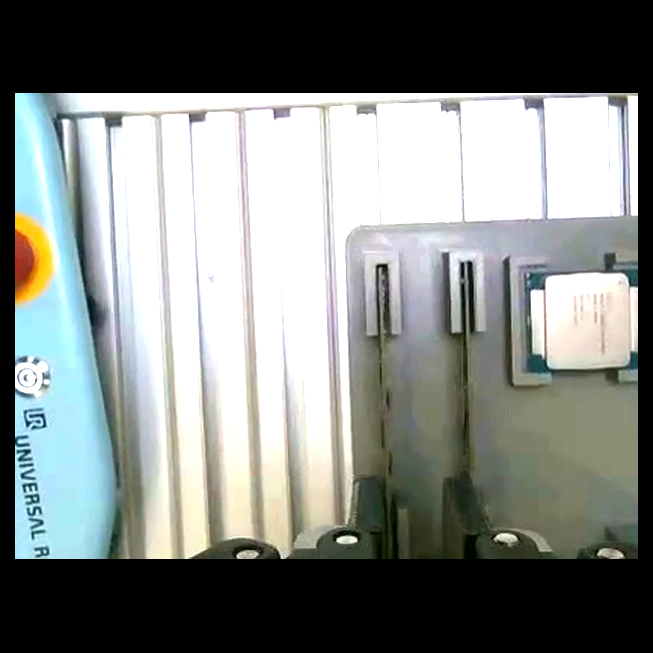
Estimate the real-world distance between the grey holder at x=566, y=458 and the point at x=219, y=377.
169 mm.
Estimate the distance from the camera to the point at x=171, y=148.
287 mm.
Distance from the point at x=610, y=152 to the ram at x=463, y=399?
138 mm.
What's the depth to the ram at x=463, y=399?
273 mm.
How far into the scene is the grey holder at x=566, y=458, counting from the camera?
271 mm.
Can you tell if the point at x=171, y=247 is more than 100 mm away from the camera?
Yes.
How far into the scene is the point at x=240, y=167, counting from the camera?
286 mm.
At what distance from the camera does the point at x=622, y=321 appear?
253 mm.
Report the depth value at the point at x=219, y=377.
292 mm.
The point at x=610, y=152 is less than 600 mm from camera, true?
Yes.
